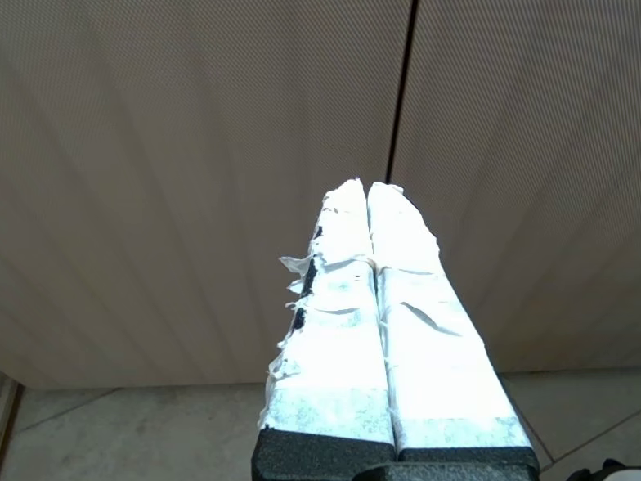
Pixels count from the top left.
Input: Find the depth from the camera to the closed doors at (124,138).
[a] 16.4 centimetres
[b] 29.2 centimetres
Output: b
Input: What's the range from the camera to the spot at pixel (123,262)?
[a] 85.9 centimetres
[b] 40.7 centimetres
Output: b
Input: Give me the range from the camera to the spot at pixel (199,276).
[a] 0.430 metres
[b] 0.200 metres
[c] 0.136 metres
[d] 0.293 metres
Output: a
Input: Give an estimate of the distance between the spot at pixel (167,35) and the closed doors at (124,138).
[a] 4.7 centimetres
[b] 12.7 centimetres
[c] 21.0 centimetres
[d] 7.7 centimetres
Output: d
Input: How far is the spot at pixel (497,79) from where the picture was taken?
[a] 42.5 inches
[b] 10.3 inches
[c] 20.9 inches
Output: b
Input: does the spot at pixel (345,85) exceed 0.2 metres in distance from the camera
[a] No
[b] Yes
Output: b
